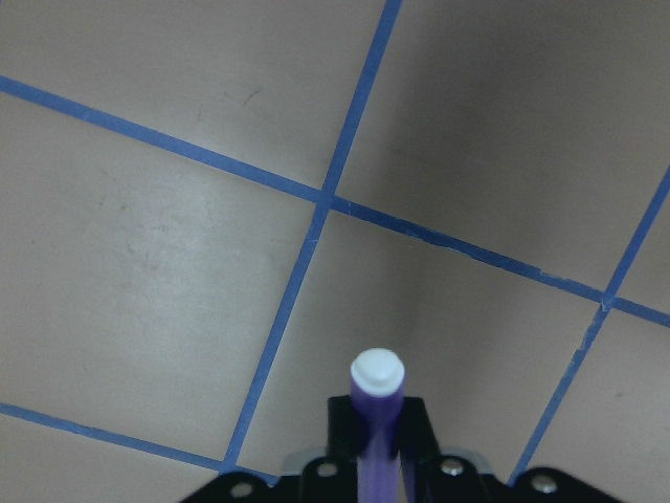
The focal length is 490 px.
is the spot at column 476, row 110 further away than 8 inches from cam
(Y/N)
Y
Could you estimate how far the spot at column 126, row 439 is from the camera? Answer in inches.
15.4
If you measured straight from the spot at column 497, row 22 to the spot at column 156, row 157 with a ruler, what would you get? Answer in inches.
9.9
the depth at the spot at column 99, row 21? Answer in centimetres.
31.1
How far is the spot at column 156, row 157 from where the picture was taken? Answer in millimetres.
336
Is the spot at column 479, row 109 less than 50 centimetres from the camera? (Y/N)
Y
